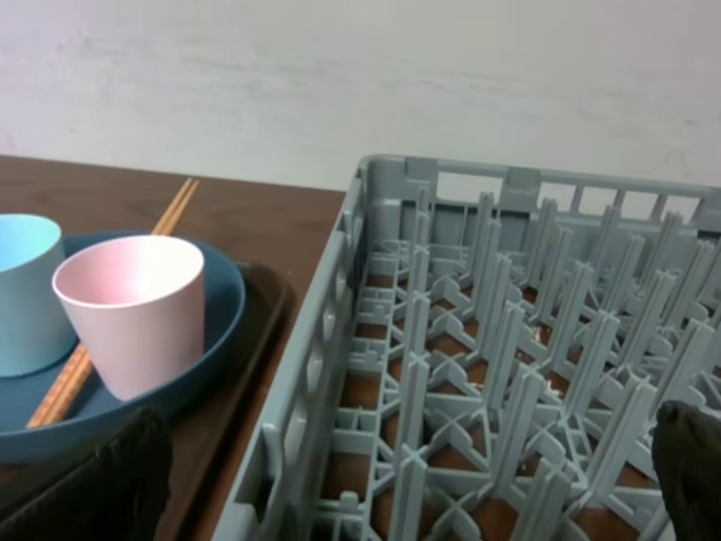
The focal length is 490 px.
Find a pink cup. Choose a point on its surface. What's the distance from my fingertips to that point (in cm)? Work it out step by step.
Where the fingertips would meet: at (400, 447), depth ≈ 9.5 cm
Pink cup: at (129, 284), depth ≈ 30.4 cm
Forward = object depth − fingertip depth = 30.4 − 9.5 = 20.9 cm
Right of the fingertips ≈ -17.0 cm
Down from the fingertips ≈ -2.5 cm
Total distance = √(forward² + right² + down²) = √(20.9² + (-17.0)² + (-2.5)²) = 27.1 cm
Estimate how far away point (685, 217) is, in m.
0.478
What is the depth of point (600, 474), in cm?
25.6
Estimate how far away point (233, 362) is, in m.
0.341
